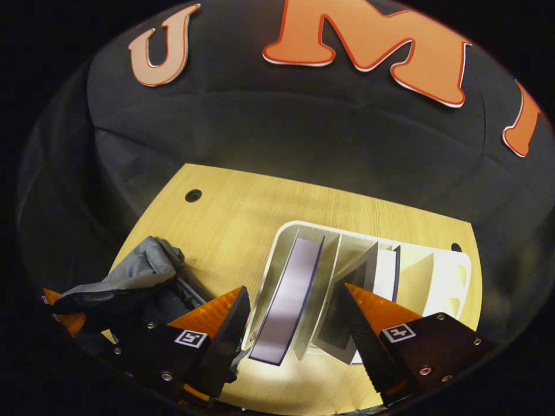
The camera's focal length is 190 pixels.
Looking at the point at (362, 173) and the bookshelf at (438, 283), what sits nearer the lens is the bookshelf at (438, 283).
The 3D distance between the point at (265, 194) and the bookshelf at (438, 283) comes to 18.6 inches.
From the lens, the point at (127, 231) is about 22.6 inches away.
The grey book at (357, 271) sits 8.0 inches from the camera.
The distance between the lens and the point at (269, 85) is 11.1 inches.
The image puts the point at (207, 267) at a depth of 15.0 inches.
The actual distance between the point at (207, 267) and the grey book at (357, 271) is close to 12.5 inches.
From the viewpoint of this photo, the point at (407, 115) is 9.4 inches away.
